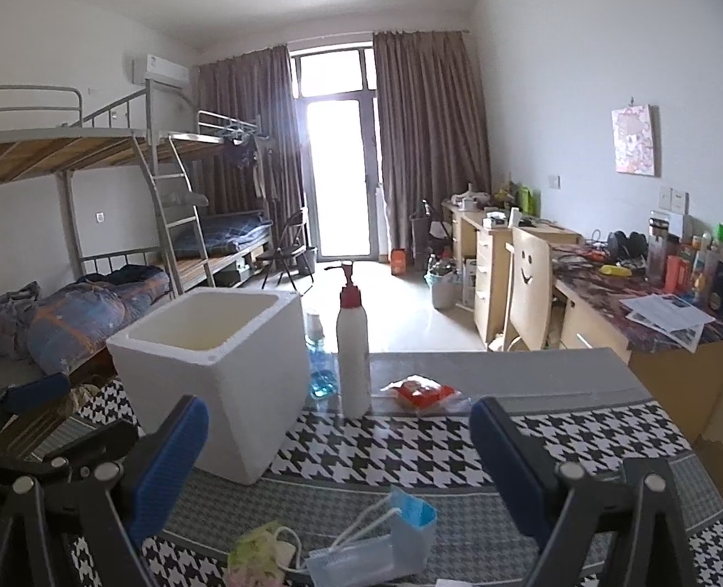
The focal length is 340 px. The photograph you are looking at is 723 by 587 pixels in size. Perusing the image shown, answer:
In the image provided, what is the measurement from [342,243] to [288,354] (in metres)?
3.760

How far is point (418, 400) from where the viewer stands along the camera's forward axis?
1.374ft

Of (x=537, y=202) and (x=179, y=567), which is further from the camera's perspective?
(x=537, y=202)

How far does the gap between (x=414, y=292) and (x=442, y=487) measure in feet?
9.096

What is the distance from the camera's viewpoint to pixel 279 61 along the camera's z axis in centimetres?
321.8

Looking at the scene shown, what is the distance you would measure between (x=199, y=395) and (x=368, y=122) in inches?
153.51

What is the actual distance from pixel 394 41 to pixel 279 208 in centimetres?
238.7

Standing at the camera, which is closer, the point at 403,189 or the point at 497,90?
the point at 497,90

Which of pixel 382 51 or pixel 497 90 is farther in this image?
pixel 382 51

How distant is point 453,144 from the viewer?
3416mm

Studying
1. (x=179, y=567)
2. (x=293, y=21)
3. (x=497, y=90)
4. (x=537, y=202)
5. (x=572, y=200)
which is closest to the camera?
(x=179, y=567)

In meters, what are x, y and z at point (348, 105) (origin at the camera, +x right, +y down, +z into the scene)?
(-0.120, -2.188, 3.543)

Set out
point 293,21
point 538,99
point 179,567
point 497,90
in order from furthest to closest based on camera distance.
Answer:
point 293,21 → point 497,90 → point 538,99 → point 179,567

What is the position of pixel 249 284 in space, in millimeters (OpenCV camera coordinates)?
(-1137, -95, 3346)

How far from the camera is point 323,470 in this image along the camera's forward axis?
33.7 centimetres

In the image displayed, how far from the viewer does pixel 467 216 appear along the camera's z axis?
2.351m

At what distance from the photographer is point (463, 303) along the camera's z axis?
261.0 centimetres

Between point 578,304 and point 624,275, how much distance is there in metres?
0.331

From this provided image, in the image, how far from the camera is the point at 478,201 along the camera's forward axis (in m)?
2.740

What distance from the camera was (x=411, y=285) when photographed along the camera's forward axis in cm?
318.4

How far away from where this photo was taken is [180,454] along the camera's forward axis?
3.12 inches

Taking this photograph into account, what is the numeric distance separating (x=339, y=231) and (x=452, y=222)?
1.427 m

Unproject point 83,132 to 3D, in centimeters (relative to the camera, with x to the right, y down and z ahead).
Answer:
(-133.2, -81.3, 111.2)
